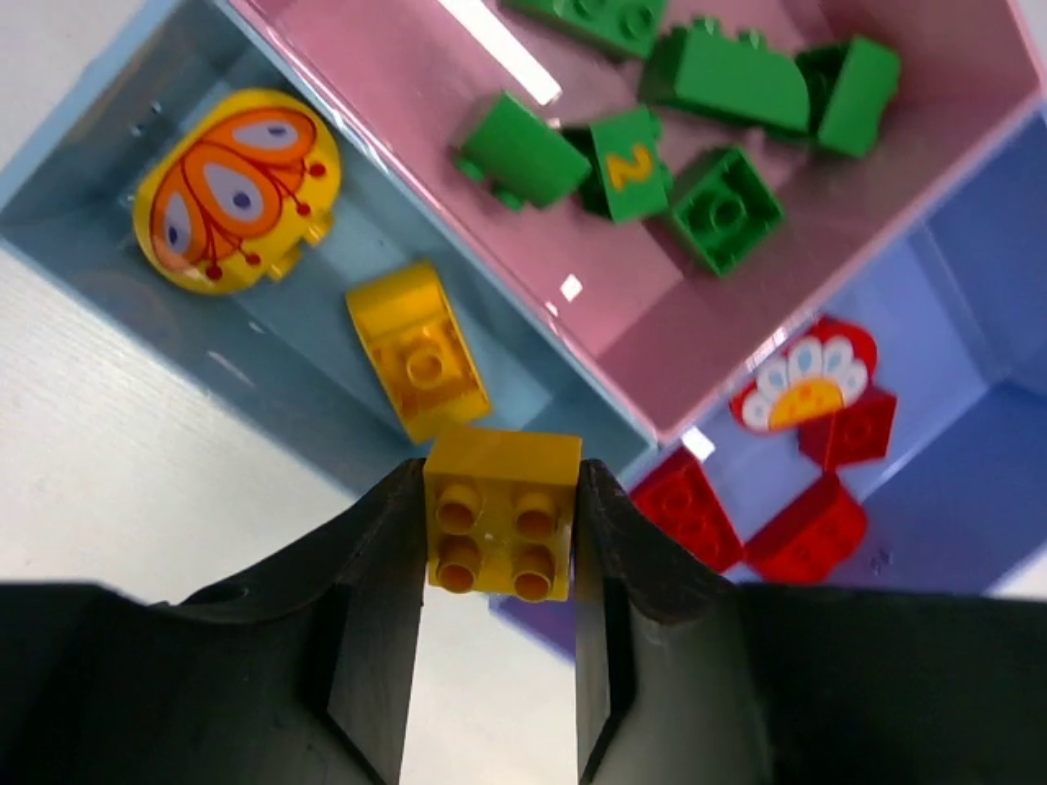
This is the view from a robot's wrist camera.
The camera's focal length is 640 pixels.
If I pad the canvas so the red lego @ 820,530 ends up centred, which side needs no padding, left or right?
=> Left
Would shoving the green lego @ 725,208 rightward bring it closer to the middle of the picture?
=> No
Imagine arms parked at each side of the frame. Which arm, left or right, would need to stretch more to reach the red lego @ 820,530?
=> Left
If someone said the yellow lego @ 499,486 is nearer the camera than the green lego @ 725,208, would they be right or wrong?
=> Right
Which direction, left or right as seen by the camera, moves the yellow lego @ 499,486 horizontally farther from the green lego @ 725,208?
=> Left
